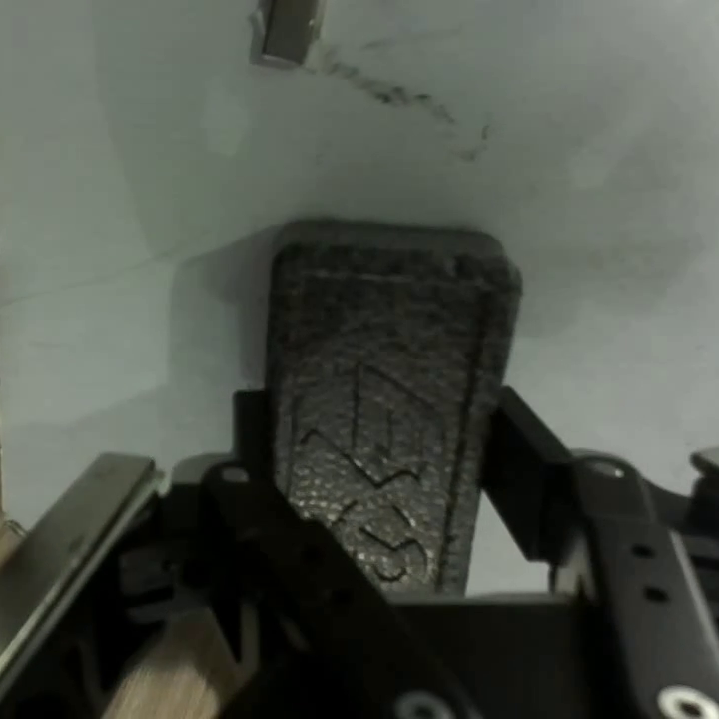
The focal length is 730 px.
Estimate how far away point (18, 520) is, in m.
0.210
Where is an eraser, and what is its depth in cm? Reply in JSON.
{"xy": [385, 309], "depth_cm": 15.3}
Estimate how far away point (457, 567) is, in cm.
16.8
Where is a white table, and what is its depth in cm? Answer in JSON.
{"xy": [612, 170], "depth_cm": 16.0}
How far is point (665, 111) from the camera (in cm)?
15.5
